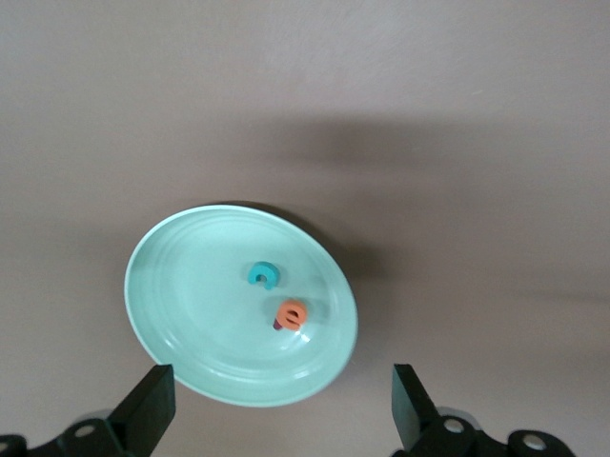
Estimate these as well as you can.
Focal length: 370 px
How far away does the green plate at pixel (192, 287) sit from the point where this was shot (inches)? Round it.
~13 in

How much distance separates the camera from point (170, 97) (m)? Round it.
~0.27 m

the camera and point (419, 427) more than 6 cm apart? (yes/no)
Yes

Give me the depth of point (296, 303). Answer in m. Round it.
~0.30 m

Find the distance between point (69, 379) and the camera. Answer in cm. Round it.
~40 cm

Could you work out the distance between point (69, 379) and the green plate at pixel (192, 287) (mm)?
~206 mm

